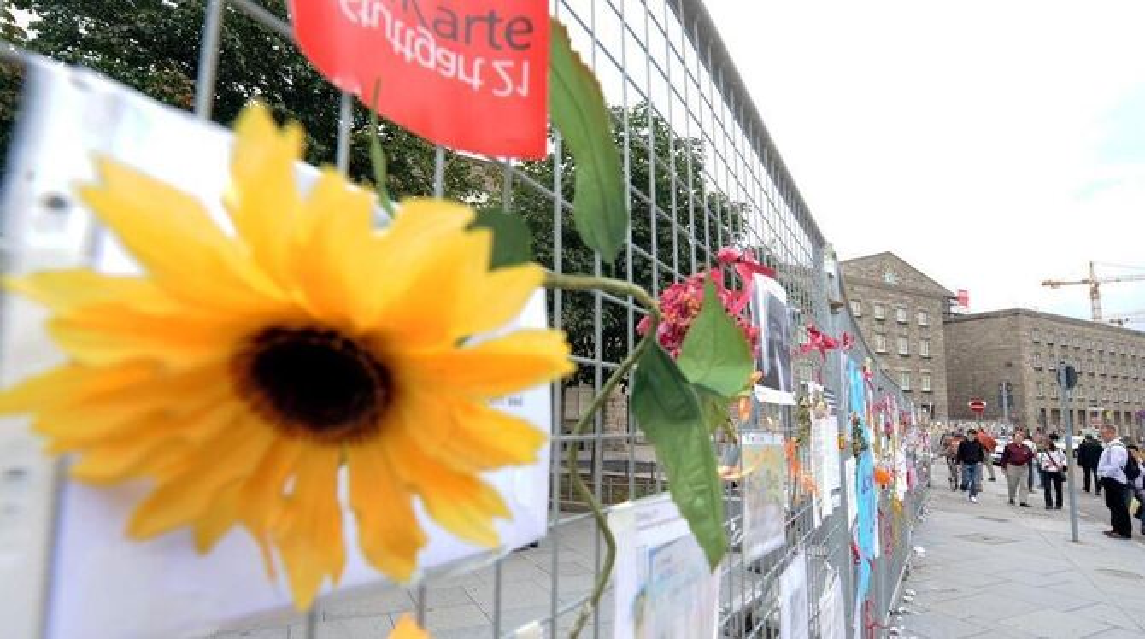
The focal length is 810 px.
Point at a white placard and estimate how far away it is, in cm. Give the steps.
Position in the image: (763, 492)
Opposite edges: (763, 433), (763, 556)
Apparent size = 556 − 433 = 123 px
Real size ≈ 28.0 cm
Distance from the camera = focal length × real size ÷ apparent size = 810 × 28.0 ÷ 123 = 184.4 cm
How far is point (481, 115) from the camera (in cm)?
87.5
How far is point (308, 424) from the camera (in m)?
0.54
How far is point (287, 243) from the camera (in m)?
0.49
